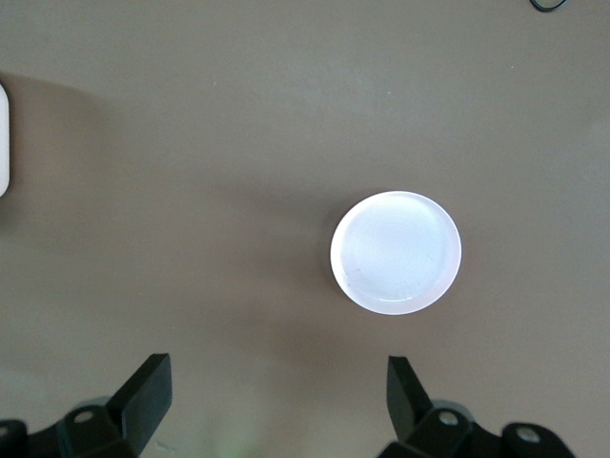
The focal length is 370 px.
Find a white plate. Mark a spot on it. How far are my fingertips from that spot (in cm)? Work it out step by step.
Where the fingertips would meet: at (283, 365), depth ≈ 16.4 cm
White plate: at (396, 245), depth ≈ 54.2 cm
Forward = object depth - fingertip depth = 54.2 - 16.4 = 37.8 cm
Right of the fingertips ≈ 14.2 cm
Down from the fingertips ≈ -3.8 cm
Straight-line distance = √(forward² + right² + down²) = √(37.8² + 14.2² + (-3.8)²) = 40.6 cm
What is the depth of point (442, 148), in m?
0.508
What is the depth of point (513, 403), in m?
0.587
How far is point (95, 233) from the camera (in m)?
0.583
